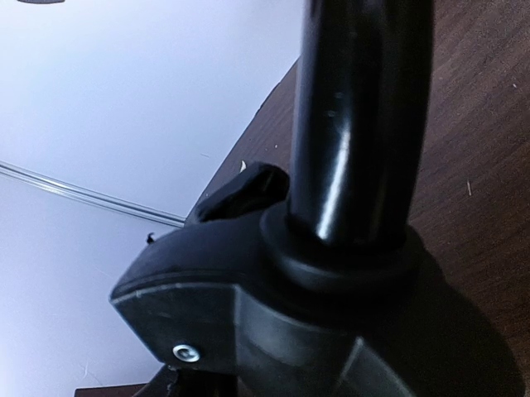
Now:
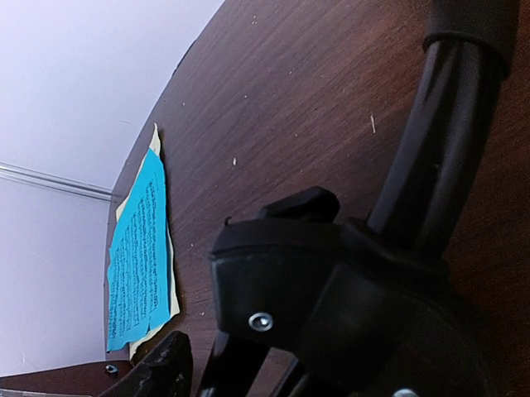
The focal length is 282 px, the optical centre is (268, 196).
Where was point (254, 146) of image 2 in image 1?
hidden
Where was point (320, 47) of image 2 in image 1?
hidden
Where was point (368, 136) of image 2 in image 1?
[465, 198]
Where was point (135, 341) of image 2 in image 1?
hidden
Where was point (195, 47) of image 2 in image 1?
[280, 90]
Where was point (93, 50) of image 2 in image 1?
[179, 88]
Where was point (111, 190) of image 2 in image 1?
[185, 218]
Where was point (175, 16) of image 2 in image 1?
[260, 60]
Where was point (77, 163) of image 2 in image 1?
[154, 191]
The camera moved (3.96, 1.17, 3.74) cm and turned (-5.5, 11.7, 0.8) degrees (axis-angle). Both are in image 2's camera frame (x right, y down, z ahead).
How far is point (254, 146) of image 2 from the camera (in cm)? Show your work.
Same point in image 1: hidden, so can't triangulate
Estimated depth ≈ 18.1 cm
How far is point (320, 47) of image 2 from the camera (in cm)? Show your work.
Same point in image 1: hidden, so can't triangulate
Estimated depth ≈ 15.2 cm
